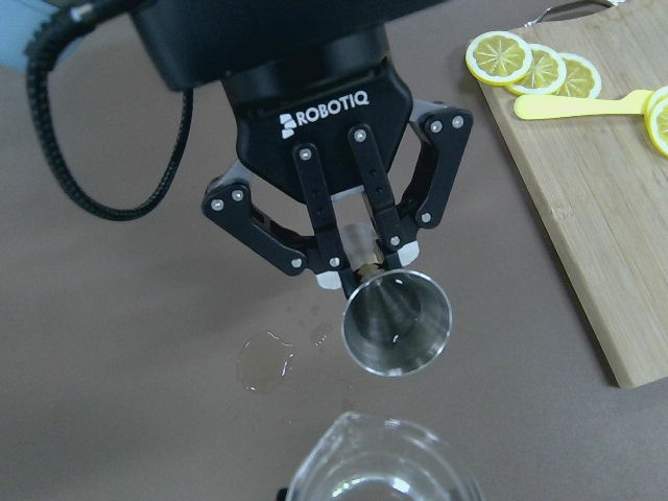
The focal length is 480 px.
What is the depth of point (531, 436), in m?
0.363
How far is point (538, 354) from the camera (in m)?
0.382
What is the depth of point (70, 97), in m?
0.455
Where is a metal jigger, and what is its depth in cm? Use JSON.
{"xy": [398, 317], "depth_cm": 24.2}
